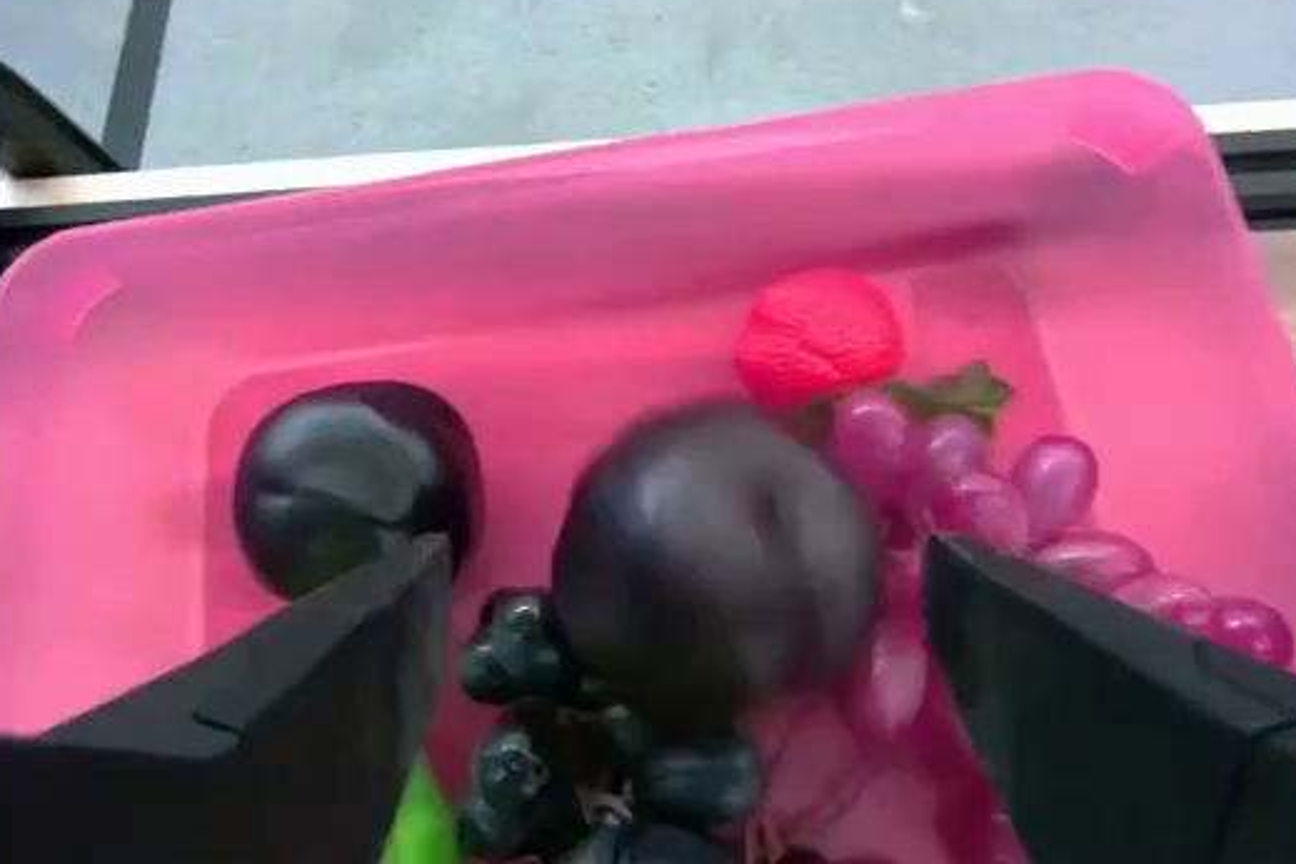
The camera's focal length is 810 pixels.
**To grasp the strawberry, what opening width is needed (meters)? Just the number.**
0.039

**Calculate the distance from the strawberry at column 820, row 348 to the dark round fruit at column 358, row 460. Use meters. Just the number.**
0.104

